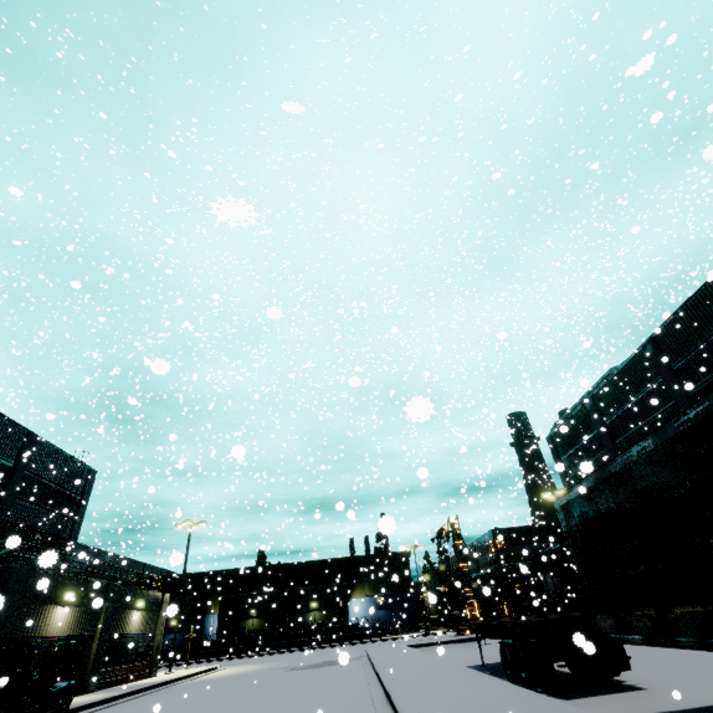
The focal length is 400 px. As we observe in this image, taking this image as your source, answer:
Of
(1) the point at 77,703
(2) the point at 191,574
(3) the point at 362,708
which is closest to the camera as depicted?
(3) the point at 362,708

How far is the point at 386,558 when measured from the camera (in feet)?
210

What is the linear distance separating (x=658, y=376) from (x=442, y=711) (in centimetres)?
2532

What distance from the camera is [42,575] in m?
18.8

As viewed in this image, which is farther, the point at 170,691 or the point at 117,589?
the point at 117,589

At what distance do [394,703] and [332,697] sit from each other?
5.18 metres

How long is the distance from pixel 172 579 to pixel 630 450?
235 feet

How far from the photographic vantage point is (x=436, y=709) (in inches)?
304

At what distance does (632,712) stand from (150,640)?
3098cm

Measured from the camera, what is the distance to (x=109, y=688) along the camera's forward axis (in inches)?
873

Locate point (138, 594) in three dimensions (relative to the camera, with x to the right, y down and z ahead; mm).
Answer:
(-14276, 15658, 26971)

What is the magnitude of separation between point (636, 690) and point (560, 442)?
97.6 ft

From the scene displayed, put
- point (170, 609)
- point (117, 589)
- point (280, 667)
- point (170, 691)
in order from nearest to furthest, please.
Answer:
point (170, 609)
point (170, 691)
point (117, 589)
point (280, 667)

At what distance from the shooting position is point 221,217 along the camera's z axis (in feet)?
4.12

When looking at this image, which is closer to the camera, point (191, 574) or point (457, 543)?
point (457, 543)

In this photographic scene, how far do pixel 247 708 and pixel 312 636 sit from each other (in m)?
45.1

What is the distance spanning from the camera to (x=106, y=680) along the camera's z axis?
2307cm

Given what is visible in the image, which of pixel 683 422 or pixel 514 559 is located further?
pixel 514 559

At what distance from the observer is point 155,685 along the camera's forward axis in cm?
2161

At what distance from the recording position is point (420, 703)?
852cm

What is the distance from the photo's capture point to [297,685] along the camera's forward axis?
1666 centimetres

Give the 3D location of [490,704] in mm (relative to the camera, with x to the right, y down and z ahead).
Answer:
(2563, 6617, 7608)

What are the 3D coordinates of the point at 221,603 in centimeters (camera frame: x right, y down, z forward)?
(-1765, 3258, 5381)
